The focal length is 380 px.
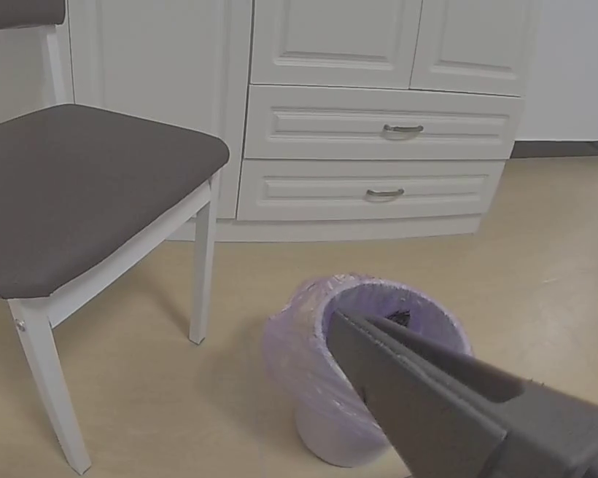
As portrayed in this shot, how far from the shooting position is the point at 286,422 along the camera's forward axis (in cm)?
68.6

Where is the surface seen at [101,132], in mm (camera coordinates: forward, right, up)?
(490, -286, 150)

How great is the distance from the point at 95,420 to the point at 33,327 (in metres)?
0.379

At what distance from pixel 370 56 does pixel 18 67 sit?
0.813m

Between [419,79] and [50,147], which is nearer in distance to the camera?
[50,147]

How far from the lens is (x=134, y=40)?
2.147 feet

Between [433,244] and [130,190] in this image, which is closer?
[130,190]

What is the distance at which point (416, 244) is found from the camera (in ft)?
3.923

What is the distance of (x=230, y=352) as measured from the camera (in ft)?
2.540

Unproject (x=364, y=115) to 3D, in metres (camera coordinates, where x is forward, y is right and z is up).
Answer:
(0.907, 0.166, 0.284)

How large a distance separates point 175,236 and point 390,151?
0.603 meters

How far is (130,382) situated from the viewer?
65.8 cm

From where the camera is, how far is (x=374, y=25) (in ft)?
2.578

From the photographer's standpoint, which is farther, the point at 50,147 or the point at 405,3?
the point at 405,3

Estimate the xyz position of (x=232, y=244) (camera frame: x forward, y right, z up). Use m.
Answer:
(1.050, -0.179, -0.017)

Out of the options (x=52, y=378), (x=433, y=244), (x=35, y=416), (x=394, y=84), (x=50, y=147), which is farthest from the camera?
(x=433, y=244)

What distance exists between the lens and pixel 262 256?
1035mm

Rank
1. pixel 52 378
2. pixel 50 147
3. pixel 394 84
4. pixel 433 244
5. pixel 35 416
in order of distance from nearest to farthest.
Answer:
pixel 52 378 → pixel 50 147 → pixel 35 416 → pixel 394 84 → pixel 433 244

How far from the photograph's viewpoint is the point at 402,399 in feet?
0.268

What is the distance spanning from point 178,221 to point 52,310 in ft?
0.699

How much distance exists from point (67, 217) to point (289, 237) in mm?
797

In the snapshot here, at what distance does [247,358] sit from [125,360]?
23.9cm

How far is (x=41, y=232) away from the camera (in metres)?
0.290
